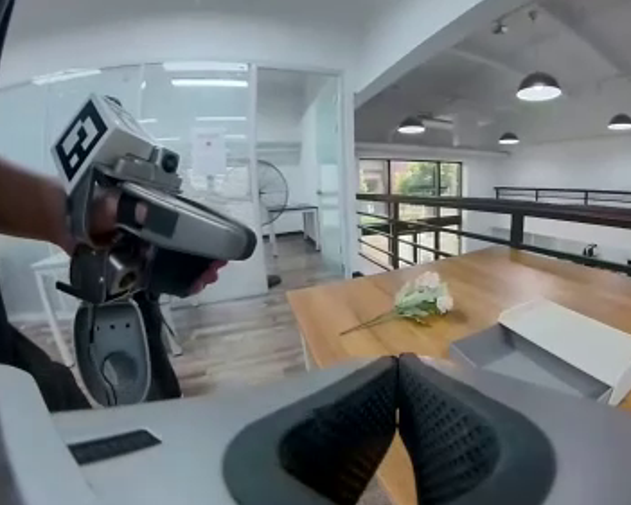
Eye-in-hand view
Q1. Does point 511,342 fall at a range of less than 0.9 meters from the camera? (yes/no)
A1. yes

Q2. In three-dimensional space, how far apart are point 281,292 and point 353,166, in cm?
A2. I'd say 168.3 centimeters.

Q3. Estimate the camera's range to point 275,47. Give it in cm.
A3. Roughly 263.9 centimeters.

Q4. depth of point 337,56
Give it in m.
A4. Point 337,56 sits about 2.750 meters away.

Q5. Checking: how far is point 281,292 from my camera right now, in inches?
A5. It's about 128.5 inches away.

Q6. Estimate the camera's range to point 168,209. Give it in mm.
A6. The depth is 204 millimeters.

